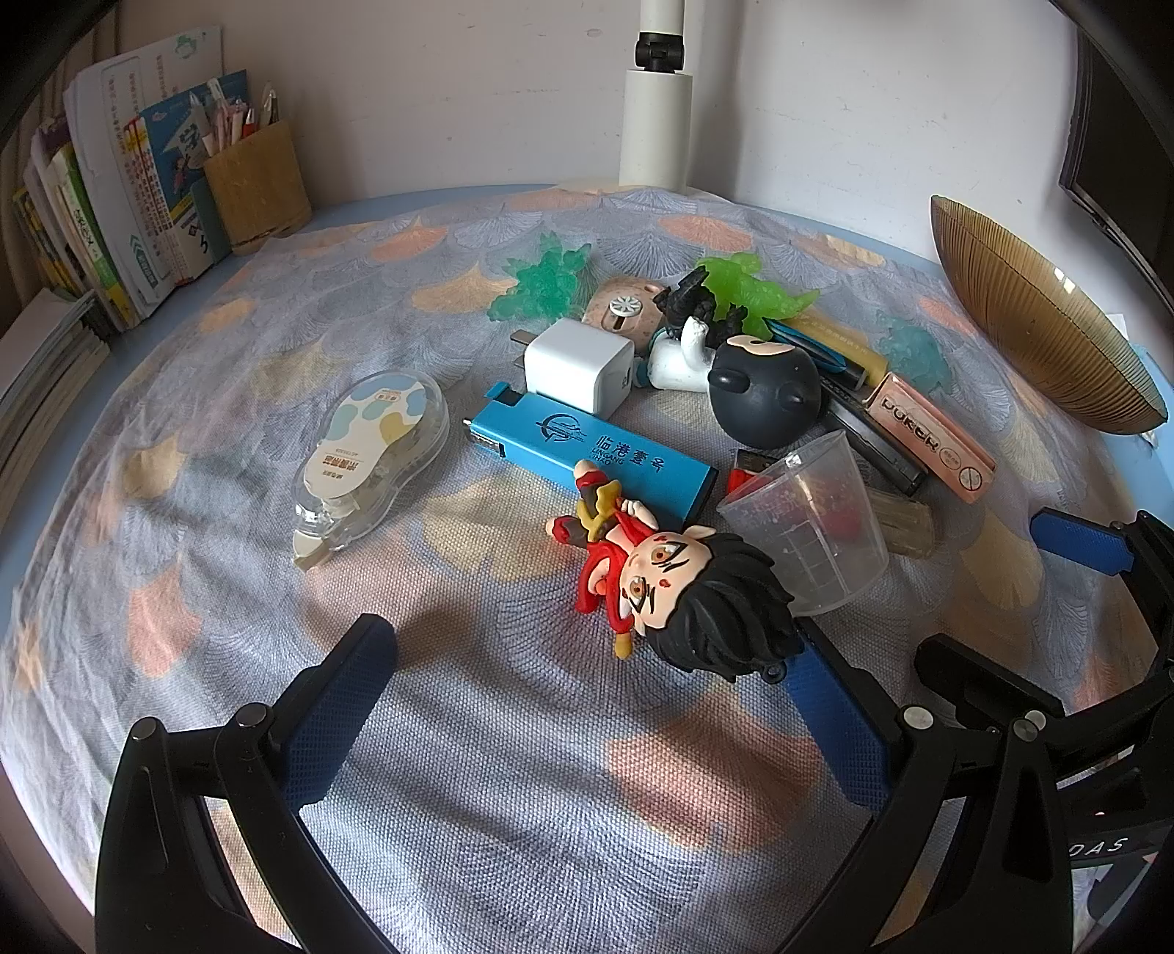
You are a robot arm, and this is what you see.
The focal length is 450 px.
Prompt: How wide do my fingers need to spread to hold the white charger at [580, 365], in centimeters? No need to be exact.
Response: Looks like 4 cm.

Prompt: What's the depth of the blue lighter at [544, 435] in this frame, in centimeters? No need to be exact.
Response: Its depth is about 14 cm.

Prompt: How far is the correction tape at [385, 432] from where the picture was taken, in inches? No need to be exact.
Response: 5 in.

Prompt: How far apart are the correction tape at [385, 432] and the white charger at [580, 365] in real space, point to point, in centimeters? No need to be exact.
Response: Looks like 7 cm.

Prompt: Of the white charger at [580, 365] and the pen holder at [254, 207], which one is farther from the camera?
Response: Looks like the pen holder.

